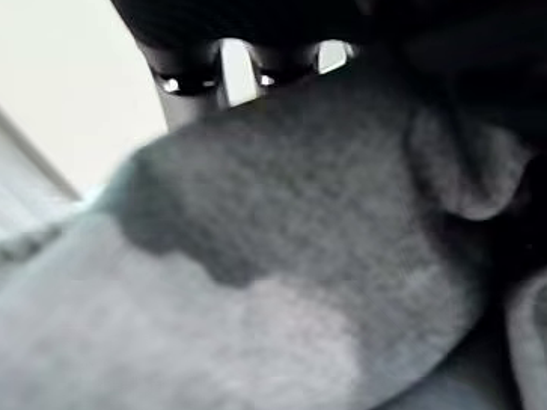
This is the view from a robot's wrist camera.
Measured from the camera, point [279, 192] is 0.085 meters away.
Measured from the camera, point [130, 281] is 0.077 meters away.
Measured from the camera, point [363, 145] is 0.086 meters away.
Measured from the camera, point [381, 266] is 0.078 meters away.
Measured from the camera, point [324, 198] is 0.084 meters away.
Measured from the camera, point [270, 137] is 0.089 meters away.
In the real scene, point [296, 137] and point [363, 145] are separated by 0.012 meters, point to point.
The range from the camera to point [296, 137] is 0.089 meters.
